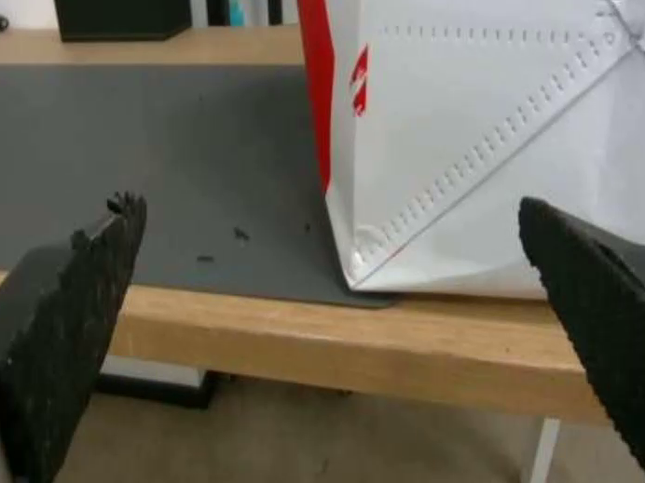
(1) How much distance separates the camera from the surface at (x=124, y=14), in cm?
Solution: 73.2 centimetres, roughly.
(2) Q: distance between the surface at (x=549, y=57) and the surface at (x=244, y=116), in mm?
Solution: It's about 306 millimetres.
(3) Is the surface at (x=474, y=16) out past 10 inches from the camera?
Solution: no
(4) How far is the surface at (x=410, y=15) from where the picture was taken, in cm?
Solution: 20.5 centimetres or so.
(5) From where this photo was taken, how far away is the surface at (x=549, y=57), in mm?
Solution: The camera is 204 millimetres from the surface at (x=549, y=57).
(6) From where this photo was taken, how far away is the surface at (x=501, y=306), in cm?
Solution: Roughly 26.0 centimetres.
